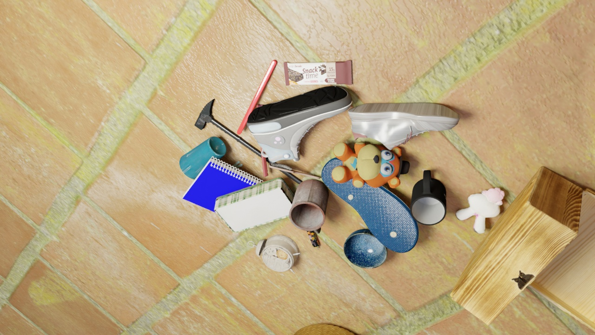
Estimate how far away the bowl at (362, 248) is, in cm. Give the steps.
Edges: (349, 235), (379, 265)
True span across the view ≈ 11.3 cm
Span in the image = sqrt((379 - 349)^2 + (265 - 235)^2) = 42 px
Focal length ≈ 430 px
Distance = focal length * true span / span in the image = 430 * 11.3 / 42 = 115.7 cm
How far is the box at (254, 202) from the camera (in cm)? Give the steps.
Edges: (219, 216), (293, 193)
True span across the view ≈ 20.5 cm
Span in the image = sqrt((293 - 219)^2 + (216 - 193)^2) = 77 px
Distance = focal length * true span / span in the image = 430 * 20.5 / 77 = 114.5 cm
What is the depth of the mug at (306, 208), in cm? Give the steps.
Edges: (308, 179), (308, 231)
True span across the view ≈ 13.3 cm
Span in the image = 231 - 179 = 52 px
Distance = focal length * true span / span in the image = 430 * 13.3 / 52 = 110.0 cm
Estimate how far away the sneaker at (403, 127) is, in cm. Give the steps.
Edges: (351, 121), (458, 121)
True span across the view ≈ 23.6 cm
Span in the image = 458 - 351 = 107 px
Distance = focal length * true span / span in the image = 430 * 23.6 / 107 = 94.8 cm
